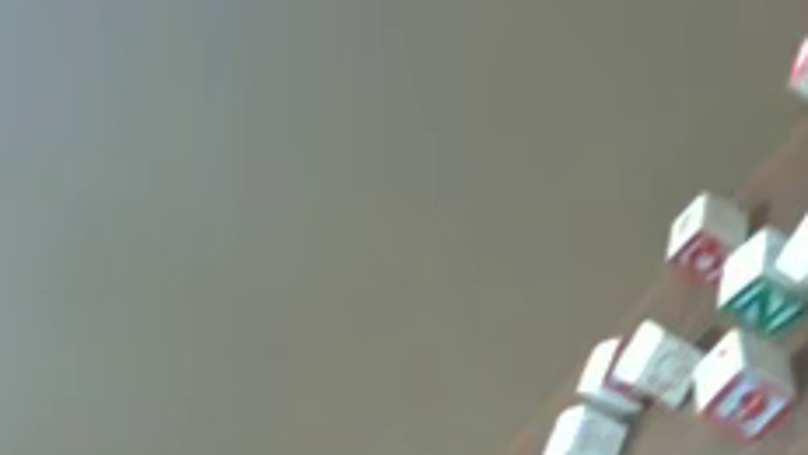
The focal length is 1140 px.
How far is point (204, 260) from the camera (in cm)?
73.3
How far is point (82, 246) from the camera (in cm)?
73.9
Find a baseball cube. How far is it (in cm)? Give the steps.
Location: (746, 386)
Endpoints: (710, 420), (779, 350)
Size in pixels = sqrt((779 - 710)^2 + (420 - 350)^2) = 98 px
Actual size ≈ 4.1 cm
Depth = focal length * actual size / size in pixels = 1140 * 4.1 / 98 = 47.7 cm
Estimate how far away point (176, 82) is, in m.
0.649
